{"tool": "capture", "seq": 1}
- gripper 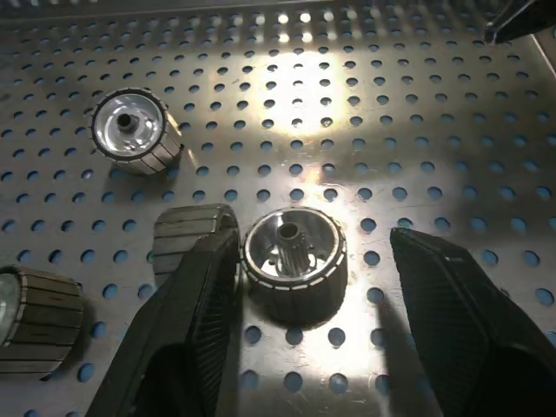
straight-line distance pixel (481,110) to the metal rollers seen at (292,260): 129mm
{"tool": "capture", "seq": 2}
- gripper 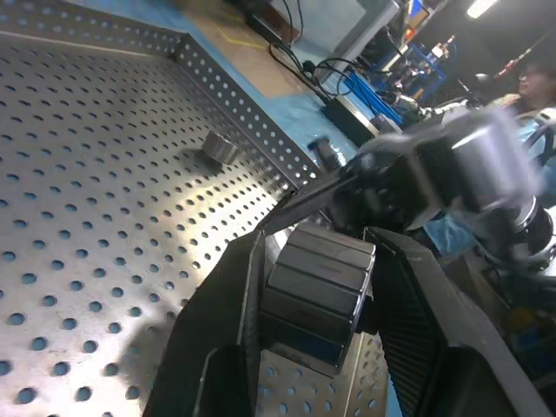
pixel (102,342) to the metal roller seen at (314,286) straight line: 139mm
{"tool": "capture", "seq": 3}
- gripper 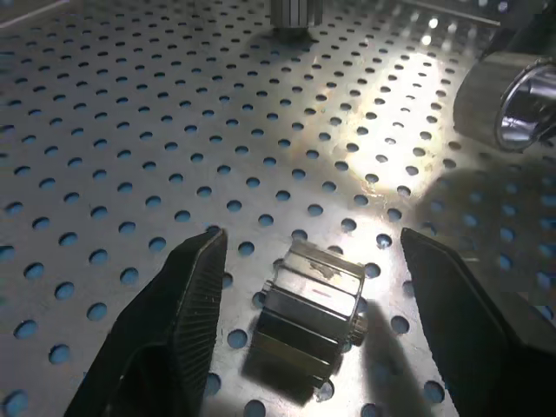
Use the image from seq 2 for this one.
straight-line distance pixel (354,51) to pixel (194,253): 812mm
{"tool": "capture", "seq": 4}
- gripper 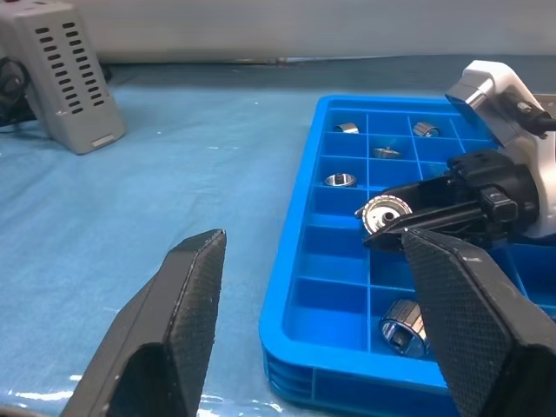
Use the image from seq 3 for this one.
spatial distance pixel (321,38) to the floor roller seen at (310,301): 205mm
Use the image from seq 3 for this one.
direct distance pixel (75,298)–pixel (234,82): 139mm
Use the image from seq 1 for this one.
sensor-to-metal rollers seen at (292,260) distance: 103mm
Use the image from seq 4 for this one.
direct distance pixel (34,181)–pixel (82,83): 142mm
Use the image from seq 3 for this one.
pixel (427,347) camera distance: 111mm
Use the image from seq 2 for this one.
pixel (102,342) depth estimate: 167mm
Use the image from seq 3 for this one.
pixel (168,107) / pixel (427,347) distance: 161mm
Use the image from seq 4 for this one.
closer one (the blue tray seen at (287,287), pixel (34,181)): The blue tray seen at (287,287)
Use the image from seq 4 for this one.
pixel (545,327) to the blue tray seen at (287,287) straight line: 160mm
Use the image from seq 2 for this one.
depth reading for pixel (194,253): 246mm
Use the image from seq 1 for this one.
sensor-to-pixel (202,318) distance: 68mm
